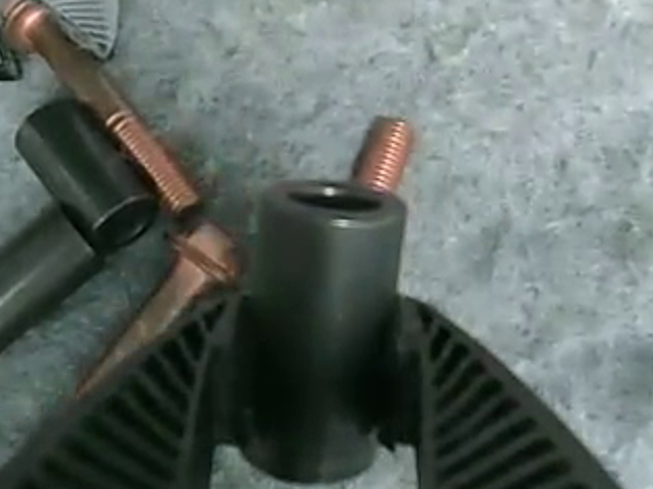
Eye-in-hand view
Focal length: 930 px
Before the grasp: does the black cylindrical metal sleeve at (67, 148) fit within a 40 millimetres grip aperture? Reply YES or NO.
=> YES
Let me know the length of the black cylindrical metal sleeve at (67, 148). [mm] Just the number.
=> 38
